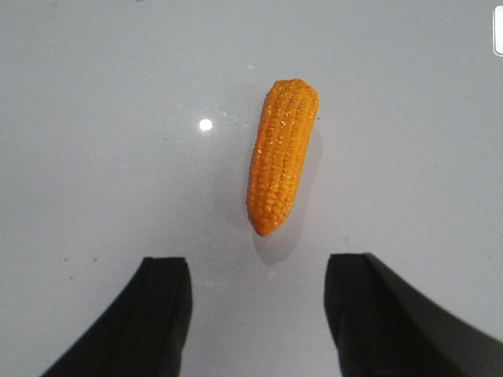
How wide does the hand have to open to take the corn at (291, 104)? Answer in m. It measures about 0.040m.
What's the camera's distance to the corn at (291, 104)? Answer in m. That's 0.314m.
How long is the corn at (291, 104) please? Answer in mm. It comes to about 133mm.
